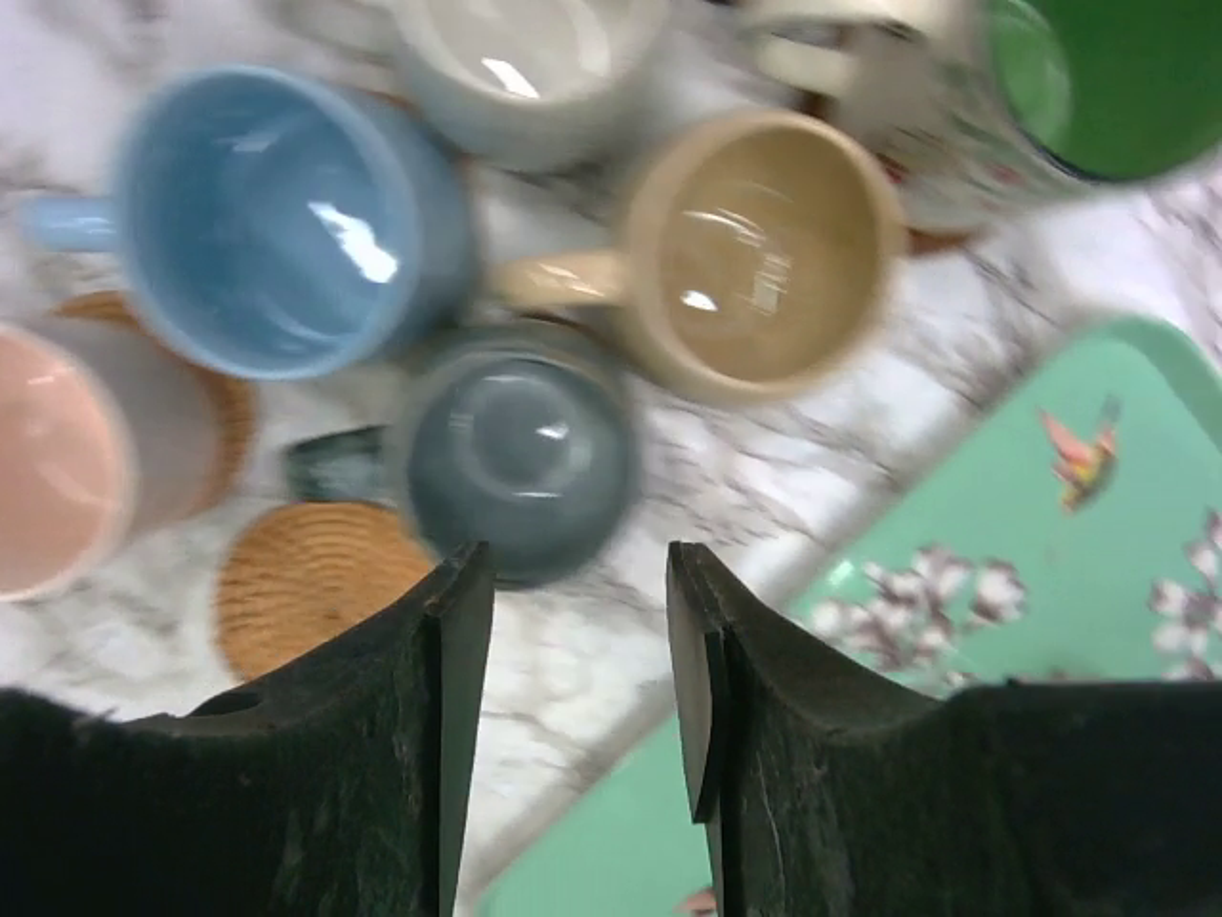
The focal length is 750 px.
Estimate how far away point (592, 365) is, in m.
0.24
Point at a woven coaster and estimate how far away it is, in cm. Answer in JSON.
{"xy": [316, 568], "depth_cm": 32.6}
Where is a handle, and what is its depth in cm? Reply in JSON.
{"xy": [62, 224], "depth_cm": 22.8}
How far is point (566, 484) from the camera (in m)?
0.27
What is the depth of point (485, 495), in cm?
26.0
